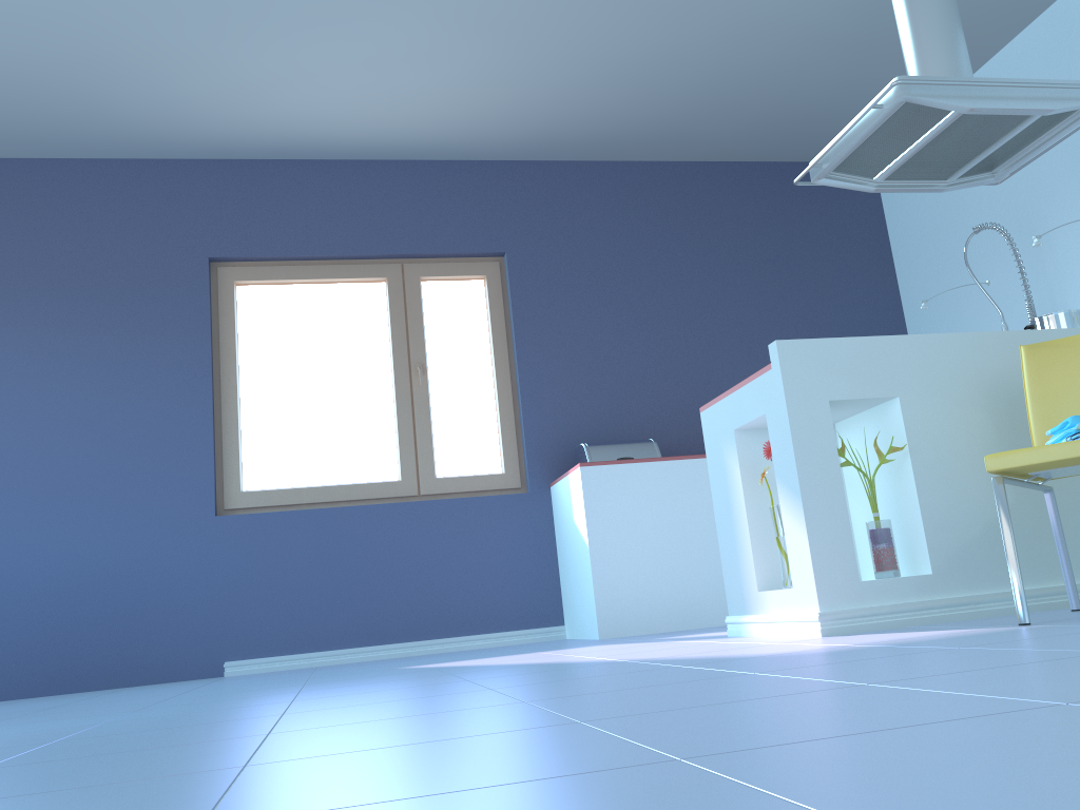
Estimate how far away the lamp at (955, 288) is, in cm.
453.6
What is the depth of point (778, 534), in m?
2.741
